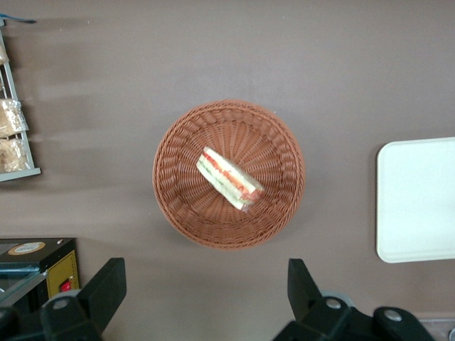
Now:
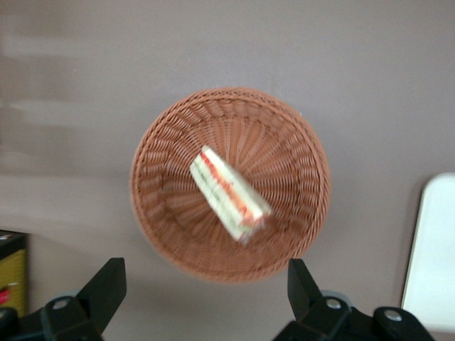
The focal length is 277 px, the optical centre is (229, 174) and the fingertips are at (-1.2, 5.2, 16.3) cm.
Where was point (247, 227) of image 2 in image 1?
[246, 200]
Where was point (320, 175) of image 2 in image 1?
[295, 156]
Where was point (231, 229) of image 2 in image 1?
[234, 203]
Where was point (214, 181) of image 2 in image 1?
[216, 171]
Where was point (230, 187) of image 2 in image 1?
[229, 174]
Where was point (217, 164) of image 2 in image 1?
[217, 158]
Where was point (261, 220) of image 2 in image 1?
[255, 193]
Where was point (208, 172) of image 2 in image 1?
[211, 166]
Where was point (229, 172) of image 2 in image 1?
[227, 163]
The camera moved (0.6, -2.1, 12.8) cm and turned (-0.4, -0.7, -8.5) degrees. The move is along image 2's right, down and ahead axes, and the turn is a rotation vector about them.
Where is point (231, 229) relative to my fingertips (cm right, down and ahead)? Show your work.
Match in image 1: (234, 203)
Lens distortion: small
Corrected for the turn = (234, 203) rotated by (0.4, 0.7, 8.5) degrees = (233, 202)
Parallax in y = 202 - 229 = -27 px
Pixels from centre = 202 - 174 = 28 px
Depth = (focal length · move down - pixels from centre · move ahead) / parallax = (277 · (-2.1) - 28 · 12.8) / (-27) = (-581.7 - 358.4) / (-27) = -940.1 / (-27) = 34.8 cm
Right of the camera = (x - centre x) · depth / focal length = (231 - 229) · 34.8 / 277 = 0.3 cm
Down from the camera = (y - centre y) · depth / focal length = (229 - 174) · 34.8 / 277 = 6.9 cm
From the fingertips = (right, down, depth) - fingertips = (0.3, 6.9, 34.8) - (-1.2, 5.2, 16.3) = (1.5, 1.7, 18.5) cm
Between the fingers? no
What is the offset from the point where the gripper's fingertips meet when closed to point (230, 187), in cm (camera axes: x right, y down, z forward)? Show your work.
Match in image 1: (229, 174)
Lens distortion: small
Corrected for the turn = (229, 174) rotated by (0.4, 0.7, 8.5) degrees = (233, 172)
Parallax in y = 172 - 187 = -15 px
Pixels from centre = 172 - 174 = -2 px
Depth = (focal length · move down - pixels from centre · move ahead) / parallax = (277 · (-2.1) - (-2) · 12.8) / (-15) = (-581.7 - (-25.6)) / (-15) = -556.1 / (-15) = 37.1 cm
Right of the camera = (x - centre x) · depth / focal length = (230 - 229) · 37.1 / 277 = 0.1 cm
Down from the camera = (y - centre y) · depth / focal length = (187 - 174) · 37.1 / 277 = 1.7 cm
From the fingertips = (right, down, depth) - fingertips = (0.1, 1.7, 37.1) - (-1.2, 5.2, 16.3) = (1.3, -3.5, 20.8) cm
Between the fingers? no
